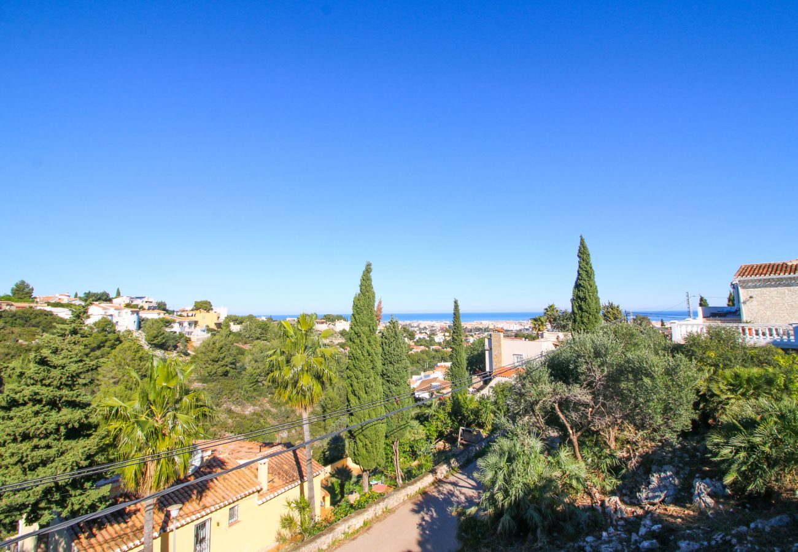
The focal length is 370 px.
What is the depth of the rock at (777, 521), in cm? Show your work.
Endpoints: (766, 522), (791, 519)
Physical size ≈ 35.4 cm
Size in the image = √((791 − 766)² + (522 − 519)²) = 25 px
Distance from the camera = focal length × physical size ÷ size in the image = 370 × 35.4 ÷ 25 = 523.9 cm
